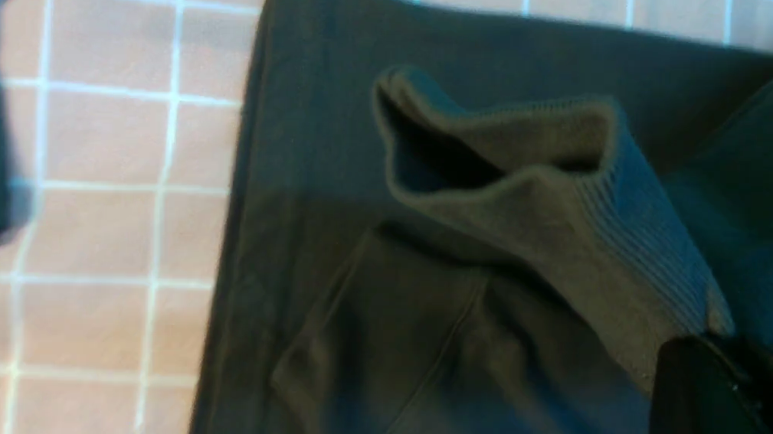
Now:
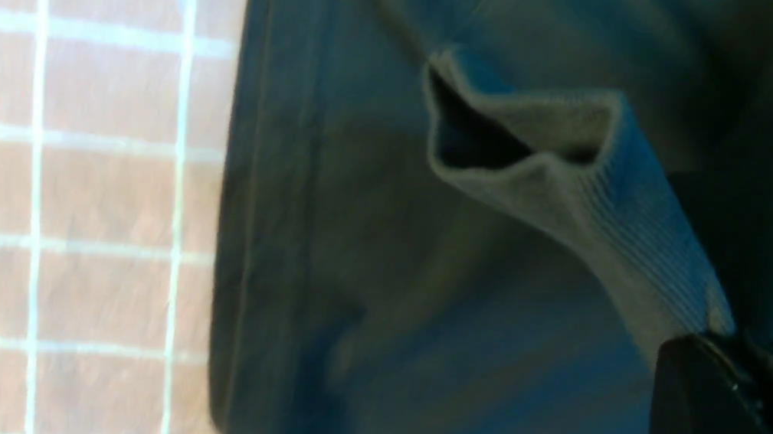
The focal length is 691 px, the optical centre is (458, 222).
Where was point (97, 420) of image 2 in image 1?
out of view
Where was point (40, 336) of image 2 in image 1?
out of view
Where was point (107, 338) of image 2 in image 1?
out of view
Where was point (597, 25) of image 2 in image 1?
out of view
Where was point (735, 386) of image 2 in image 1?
on the gripper
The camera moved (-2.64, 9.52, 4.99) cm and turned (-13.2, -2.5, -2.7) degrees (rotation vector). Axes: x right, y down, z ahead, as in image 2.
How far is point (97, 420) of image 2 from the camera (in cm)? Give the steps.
In image 1: out of view, so can't triangulate
Depth ~ 25.9 cm
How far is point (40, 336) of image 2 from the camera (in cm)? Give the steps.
In image 1: out of view, so can't triangulate
Depth ~ 25.1 cm
